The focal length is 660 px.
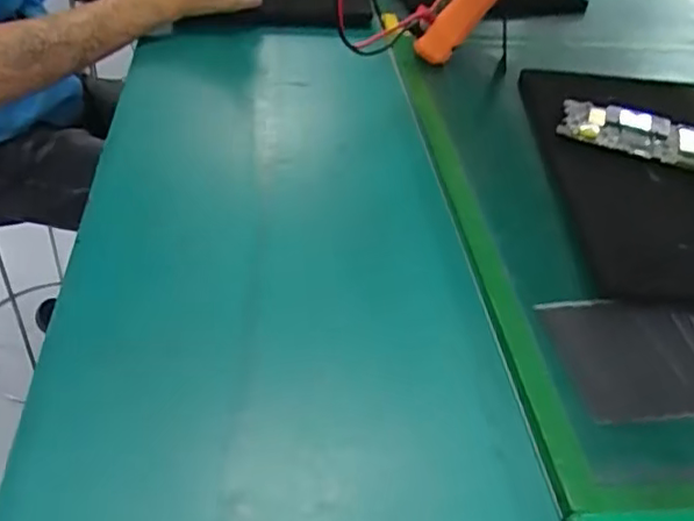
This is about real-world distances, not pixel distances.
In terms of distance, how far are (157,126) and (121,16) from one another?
11.7 cm

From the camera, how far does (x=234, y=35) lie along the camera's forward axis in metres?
0.721

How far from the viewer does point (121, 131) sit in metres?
0.793

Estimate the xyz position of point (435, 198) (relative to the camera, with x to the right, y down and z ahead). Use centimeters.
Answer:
(10.0, -7.1, 75.8)

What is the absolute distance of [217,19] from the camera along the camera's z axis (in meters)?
0.728

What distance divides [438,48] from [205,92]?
23.9cm

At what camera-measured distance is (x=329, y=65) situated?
68.9cm

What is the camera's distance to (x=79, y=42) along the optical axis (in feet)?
2.150

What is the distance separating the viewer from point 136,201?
2.660ft

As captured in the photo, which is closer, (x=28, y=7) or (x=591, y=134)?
(x=591, y=134)

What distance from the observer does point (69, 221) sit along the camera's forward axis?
901mm

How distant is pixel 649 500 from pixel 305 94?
1.578 feet

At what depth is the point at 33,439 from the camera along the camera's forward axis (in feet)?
3.367

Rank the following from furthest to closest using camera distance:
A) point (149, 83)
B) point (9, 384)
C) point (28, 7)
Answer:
point (9, 384)
point (28, 7)
point (149, 83)

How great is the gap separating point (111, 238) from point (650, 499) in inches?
28.14

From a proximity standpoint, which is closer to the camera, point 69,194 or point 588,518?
point 588,518

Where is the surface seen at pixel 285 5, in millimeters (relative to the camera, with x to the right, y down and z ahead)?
(-69, -282, 731)

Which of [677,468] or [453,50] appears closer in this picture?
[677,468]

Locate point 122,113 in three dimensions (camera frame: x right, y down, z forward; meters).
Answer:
(-0.265, -0.174, 0.770)

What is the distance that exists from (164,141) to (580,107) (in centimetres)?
43.1

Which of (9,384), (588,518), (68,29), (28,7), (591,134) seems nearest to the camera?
(588,518)

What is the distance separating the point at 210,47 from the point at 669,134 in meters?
0.457

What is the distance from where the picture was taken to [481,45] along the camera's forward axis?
2.246 ft
